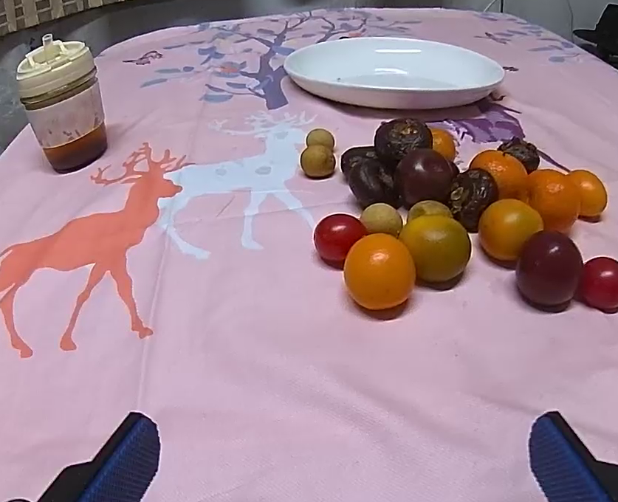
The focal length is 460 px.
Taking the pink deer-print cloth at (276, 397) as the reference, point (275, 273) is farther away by 72 millimeters.
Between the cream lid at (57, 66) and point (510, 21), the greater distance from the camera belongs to point (510, 21).
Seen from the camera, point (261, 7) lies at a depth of 1191 millimeters.
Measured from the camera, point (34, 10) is 980 millimeters away.
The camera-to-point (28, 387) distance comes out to 209 millimeters.
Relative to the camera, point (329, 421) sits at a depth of 179 millimeters.
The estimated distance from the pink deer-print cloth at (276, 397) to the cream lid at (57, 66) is 357 millimeters.
